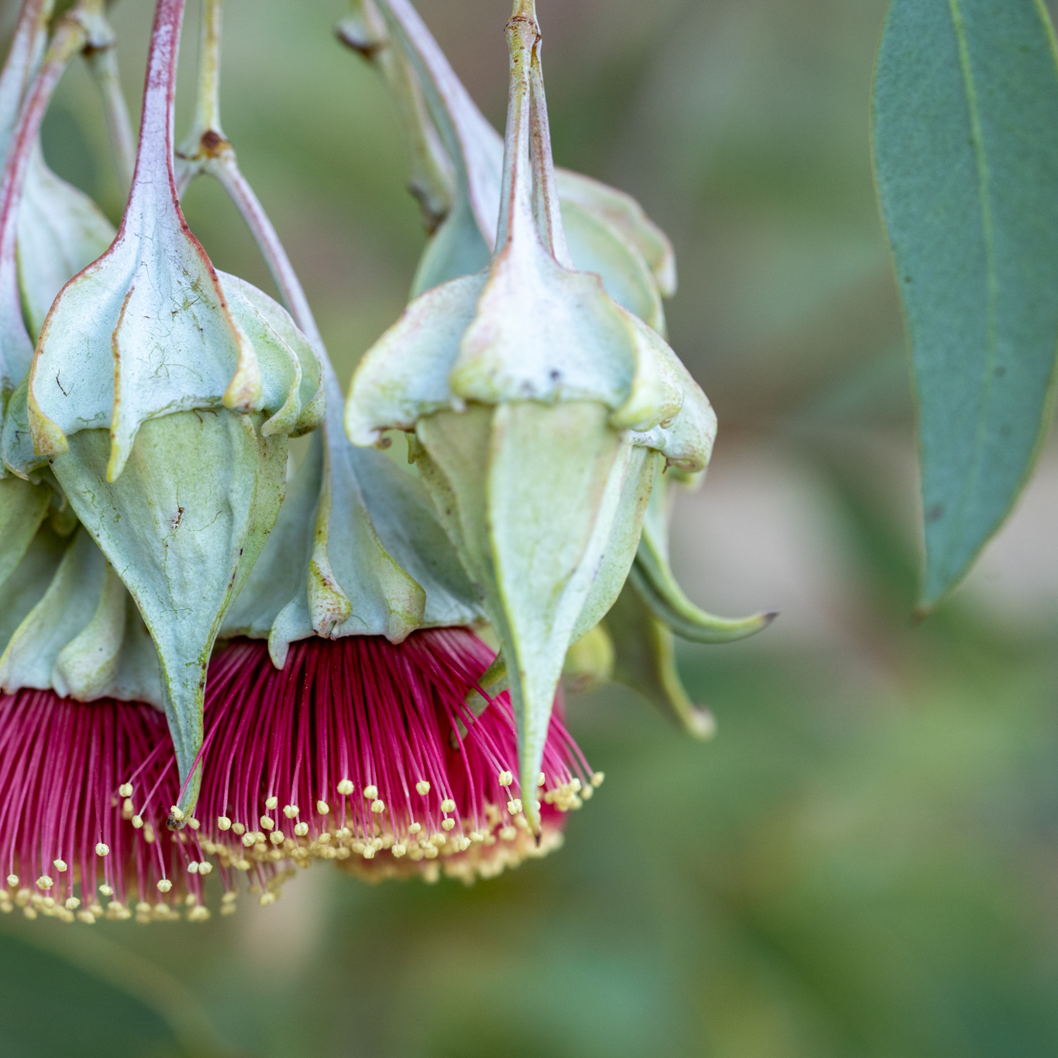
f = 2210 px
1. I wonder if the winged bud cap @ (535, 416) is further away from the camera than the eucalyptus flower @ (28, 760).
no
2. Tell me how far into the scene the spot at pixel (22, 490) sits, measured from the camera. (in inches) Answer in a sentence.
The spot at pixel (22, 490) sits about 6.9 in away.
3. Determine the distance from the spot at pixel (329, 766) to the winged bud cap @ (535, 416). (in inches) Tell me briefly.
About 1.5 in apart.
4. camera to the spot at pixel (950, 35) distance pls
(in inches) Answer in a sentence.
That's 6.4 in.
